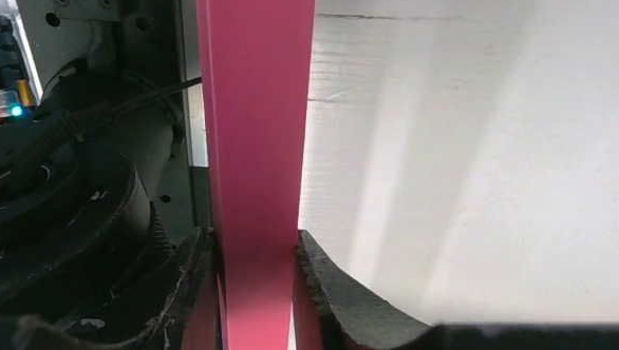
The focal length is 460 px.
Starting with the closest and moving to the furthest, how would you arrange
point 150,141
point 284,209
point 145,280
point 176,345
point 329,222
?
point 176,345
point 145,280
point 284,209
point 150,141
point 329,222

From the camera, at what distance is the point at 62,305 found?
0.115 meters

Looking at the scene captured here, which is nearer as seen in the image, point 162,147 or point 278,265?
point 278,265

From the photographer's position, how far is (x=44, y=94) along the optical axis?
194mm

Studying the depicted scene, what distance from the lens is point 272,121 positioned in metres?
0.104

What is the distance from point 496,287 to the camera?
0.324 m

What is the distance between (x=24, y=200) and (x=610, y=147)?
0.893 feet

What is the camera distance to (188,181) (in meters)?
0.251

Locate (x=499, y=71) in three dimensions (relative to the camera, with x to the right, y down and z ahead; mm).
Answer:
(87, -49, 229)

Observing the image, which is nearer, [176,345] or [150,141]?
[176,345]

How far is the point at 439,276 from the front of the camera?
31.6cm

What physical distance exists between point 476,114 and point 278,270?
156 millimetres

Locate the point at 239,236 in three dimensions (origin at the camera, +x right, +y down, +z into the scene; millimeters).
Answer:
(-19, 16, 119)

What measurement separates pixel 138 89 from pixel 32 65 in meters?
0.049

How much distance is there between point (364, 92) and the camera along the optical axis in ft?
0.763

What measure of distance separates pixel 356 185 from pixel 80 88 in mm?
152

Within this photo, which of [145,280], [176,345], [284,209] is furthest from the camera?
[284,209]

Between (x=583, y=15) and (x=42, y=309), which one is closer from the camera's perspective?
(x=42, y=309)

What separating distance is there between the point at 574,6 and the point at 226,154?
184 mm

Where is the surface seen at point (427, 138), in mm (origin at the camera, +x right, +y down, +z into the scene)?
(59, -19, 250)

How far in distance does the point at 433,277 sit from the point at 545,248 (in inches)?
2.72

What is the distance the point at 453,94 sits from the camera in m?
0.236

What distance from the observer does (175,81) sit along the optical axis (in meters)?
0.213
